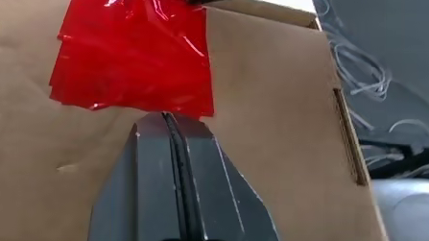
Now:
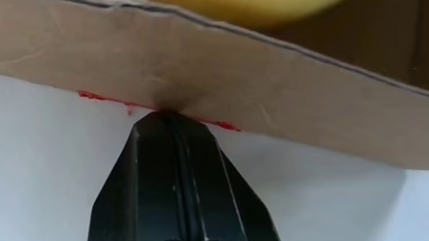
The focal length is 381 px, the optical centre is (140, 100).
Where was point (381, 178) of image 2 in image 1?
out of view
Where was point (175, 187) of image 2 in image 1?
on the gripper
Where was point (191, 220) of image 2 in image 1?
on the gripper
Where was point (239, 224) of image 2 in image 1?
on the gripper
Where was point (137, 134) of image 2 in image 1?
on the gripper
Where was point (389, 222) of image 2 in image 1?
out of view
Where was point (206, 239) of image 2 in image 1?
on the gripper
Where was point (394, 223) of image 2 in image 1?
out of view
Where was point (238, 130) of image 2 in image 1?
out of view
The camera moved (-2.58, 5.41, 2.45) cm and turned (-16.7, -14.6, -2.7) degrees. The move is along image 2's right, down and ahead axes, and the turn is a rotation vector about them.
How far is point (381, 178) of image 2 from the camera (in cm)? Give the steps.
In image 1: out of view, so can't triangulate
Depth by eye ≈ 11.5 cm
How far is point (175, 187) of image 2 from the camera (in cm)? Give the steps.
In image 1: it moves with the camera, so can't triangulate
Depth by eye ≈ 6.5 cm
